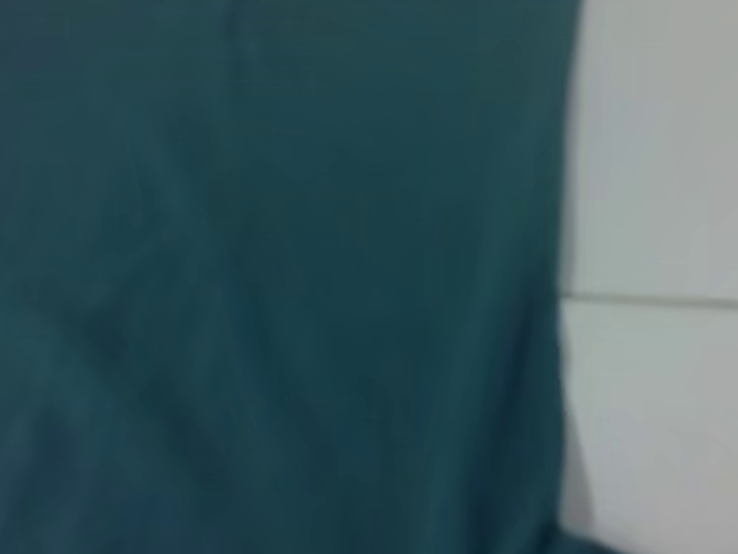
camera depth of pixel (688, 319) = 33.2 centimeters
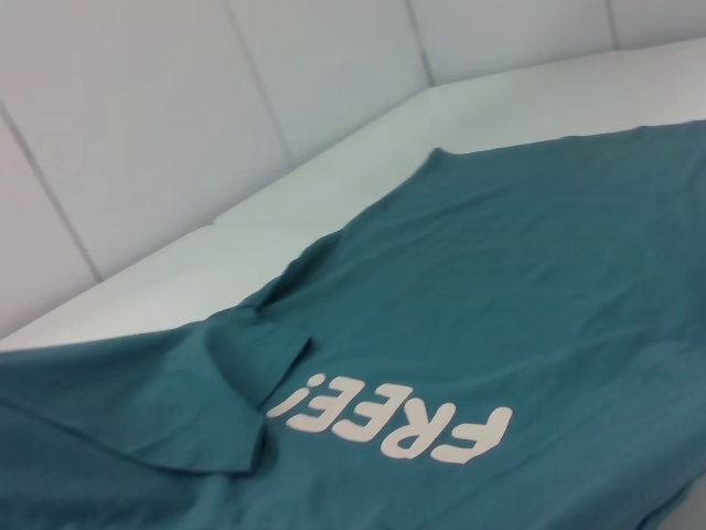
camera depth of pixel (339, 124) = 122.9 centimeters
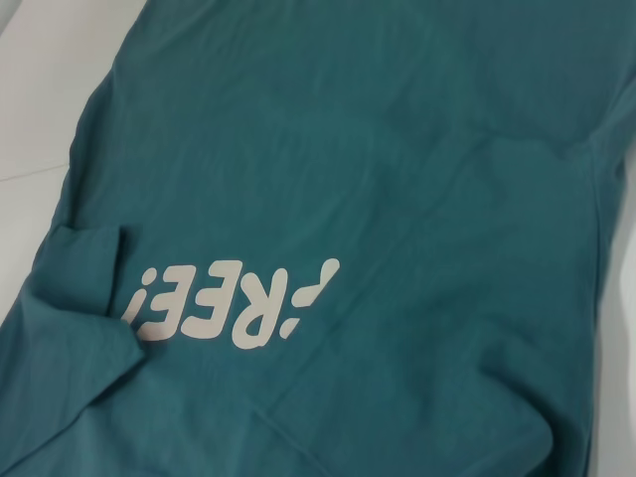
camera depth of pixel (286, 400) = 31.1 centimeters
